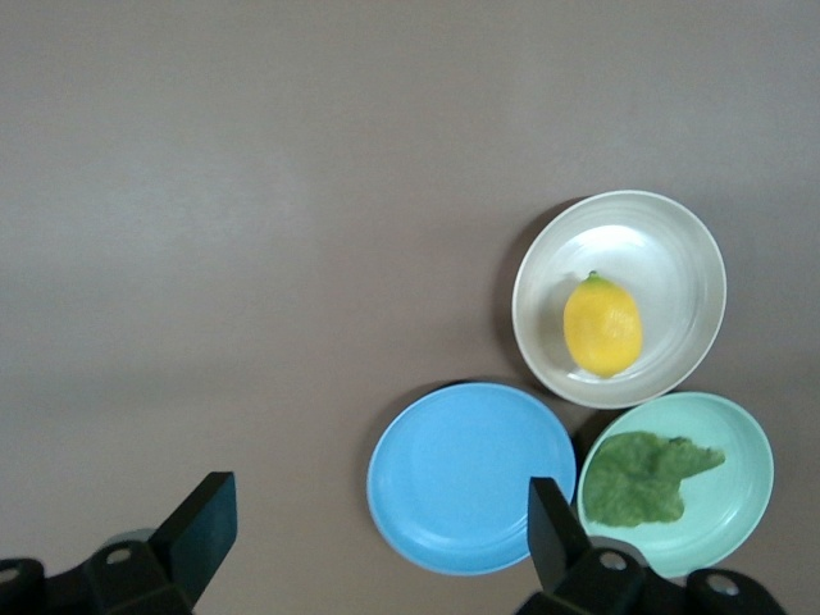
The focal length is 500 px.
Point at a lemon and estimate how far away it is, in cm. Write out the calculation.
Location: (602, 324)
Endpoints: (583, 368), (622, 289)
Apparent size = sqrt((622 - 583)^2 + (368 - 289)^2) = 88 px
Physical size ≈ 7.5 cm
Distance = focal length * physical size / apparent size = 500 * 7.5 / 88 = 42.6 cm
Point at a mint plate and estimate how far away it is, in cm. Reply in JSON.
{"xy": [745, 493], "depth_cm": 49.9}
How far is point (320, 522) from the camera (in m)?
0.491
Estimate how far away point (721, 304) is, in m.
0.450
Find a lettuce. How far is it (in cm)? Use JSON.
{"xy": [643, 477], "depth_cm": 49.4}
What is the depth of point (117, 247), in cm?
43.1
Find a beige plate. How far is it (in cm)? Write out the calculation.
Location: (674, 256)
Endpoints: (538, 379), (699, 219)
Apparent size = sqrt((699 - 538)^2 + (379 - 219)^2) = 227 px
Physical size ≈ 19.9 cm
Distance = focal length * physical size / apparent size = 500 * 19.9 / 227 = 43.8 cm
